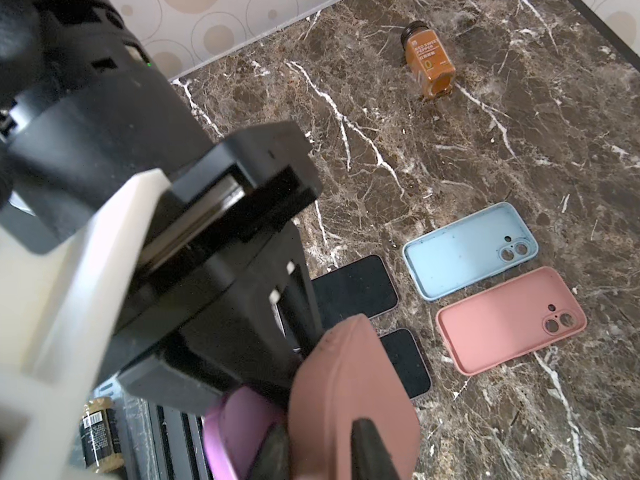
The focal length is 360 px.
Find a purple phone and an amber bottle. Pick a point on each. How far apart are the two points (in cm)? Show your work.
Purple phone: pixel (228, 428), depth ≈ 9.7 cm
Amber bottle: pixel (428, 63), depth ≈ 50.6 cm
Gap across the image ≈ 32.7 cm
Depth gap = 50.6 − 9.7 = 40.9 cm
Straight-line distance = √(gap across the image² + depth gap²) = √(32.7² + 40.9²) = 52.4 cm
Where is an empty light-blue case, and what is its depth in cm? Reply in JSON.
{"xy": [468, 251], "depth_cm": 44.5}
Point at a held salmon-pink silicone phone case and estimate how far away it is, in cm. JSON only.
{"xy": [342, 373], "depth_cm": 9.7}
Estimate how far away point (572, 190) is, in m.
0.452
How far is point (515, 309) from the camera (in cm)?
41.3
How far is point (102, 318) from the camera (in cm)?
6.3
